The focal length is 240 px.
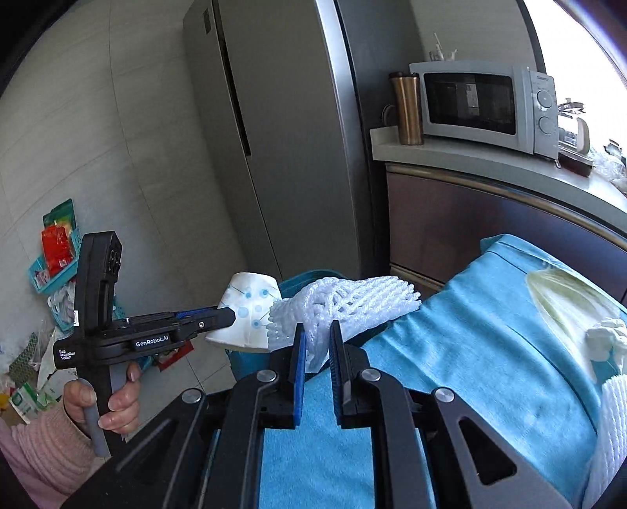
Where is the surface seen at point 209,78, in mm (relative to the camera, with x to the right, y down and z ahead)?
(-464, -849, 726)

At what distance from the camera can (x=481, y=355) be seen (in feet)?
0.522

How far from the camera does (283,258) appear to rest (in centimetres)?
109.0

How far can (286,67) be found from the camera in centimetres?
47.3

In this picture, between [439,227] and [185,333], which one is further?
[439,227]

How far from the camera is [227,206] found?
128.9cm

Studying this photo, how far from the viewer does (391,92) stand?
1.528 ft

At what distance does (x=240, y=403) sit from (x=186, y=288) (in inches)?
57.40

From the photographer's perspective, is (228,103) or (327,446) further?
(228,103)

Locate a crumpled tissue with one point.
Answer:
(606, 341)

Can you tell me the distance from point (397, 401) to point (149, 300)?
4.857ft

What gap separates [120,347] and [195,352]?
1.221m

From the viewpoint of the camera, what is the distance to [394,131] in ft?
1.861

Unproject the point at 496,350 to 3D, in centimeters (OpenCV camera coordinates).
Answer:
(15.8, 6.9, 15.7)

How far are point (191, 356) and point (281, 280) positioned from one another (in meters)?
0.666

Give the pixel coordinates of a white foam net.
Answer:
(353, 302)

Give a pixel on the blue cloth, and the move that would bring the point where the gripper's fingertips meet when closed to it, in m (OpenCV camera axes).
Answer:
[470,352], offset (0.131, 0.033, 0.036)

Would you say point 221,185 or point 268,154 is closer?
point 268,154

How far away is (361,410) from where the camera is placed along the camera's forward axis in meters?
0.064

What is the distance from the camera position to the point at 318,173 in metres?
0.635
